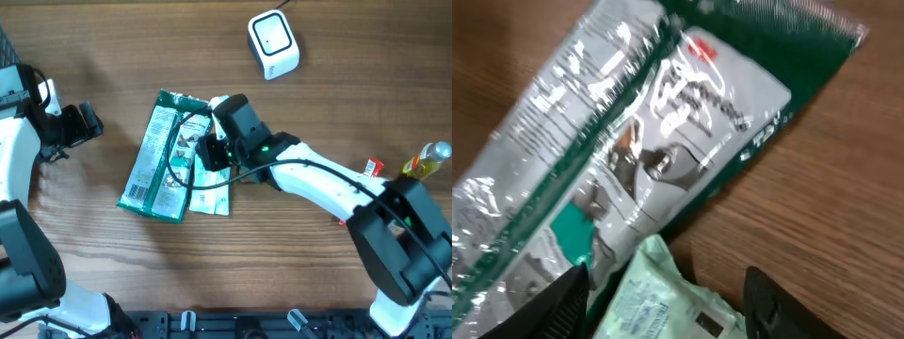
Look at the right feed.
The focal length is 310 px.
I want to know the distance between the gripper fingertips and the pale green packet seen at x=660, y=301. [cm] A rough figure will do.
5 centimetres
